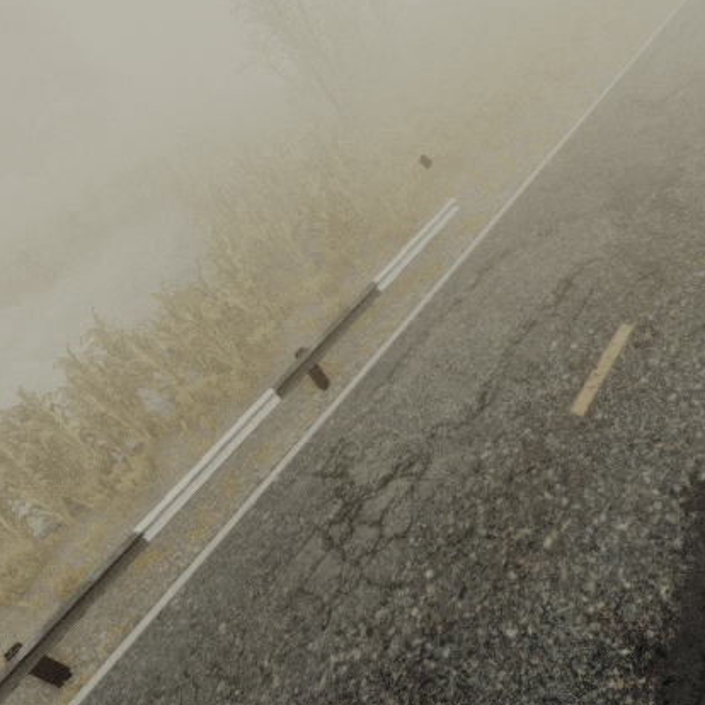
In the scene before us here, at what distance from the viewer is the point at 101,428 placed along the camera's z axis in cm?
1080

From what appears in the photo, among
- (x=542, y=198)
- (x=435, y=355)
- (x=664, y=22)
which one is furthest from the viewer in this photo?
(x=664, y=22)

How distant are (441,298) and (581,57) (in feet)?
35.8

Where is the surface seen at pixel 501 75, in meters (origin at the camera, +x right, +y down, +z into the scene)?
(4.58, -8.50, 15.64)

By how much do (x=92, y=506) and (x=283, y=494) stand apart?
13.1 ft

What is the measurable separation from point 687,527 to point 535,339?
3147 mm

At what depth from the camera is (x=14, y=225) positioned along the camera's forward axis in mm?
34955

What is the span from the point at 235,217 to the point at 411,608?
36.6ft

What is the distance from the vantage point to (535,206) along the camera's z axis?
9.93 metres

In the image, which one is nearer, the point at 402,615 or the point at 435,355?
the point at 402,615

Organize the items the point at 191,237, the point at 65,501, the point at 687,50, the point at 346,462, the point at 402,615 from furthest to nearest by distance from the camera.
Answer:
the point at 191,237 → the point at 687,50 → the point at 65,501 → the point at 346,462 → the point at 402,615

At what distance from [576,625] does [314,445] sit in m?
4.36

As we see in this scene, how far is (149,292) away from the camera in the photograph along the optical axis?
57.4ft

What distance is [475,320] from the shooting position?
8361mm

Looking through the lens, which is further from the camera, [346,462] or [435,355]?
[435,355]

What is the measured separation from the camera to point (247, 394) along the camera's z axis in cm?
1021

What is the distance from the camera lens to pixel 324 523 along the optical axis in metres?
7.02

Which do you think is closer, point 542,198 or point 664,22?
point 542,198

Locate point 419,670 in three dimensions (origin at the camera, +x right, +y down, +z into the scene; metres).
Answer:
(0.65, 2.87, 5.21)

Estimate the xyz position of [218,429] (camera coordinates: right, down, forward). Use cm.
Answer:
(-224, 128, 981)

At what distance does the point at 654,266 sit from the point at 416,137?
9664mm
